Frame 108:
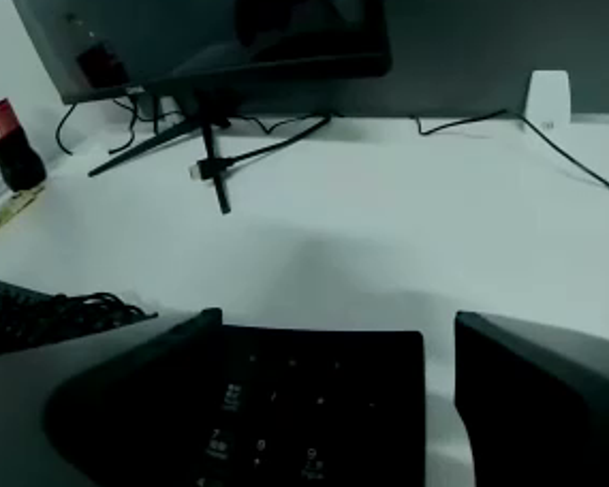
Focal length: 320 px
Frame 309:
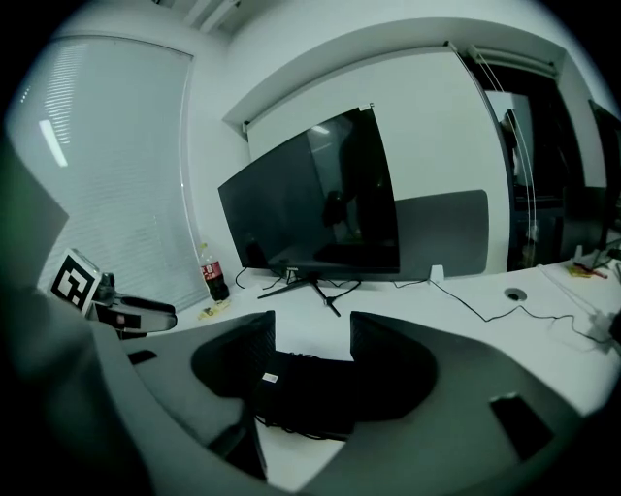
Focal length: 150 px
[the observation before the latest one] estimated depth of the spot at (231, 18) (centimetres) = 20.1
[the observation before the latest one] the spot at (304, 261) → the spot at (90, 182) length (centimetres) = 40.5
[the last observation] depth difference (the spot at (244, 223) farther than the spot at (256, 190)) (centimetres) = 8.9
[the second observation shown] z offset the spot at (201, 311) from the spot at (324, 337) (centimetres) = 17.7
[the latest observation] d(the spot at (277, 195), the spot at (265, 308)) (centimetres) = 36.4
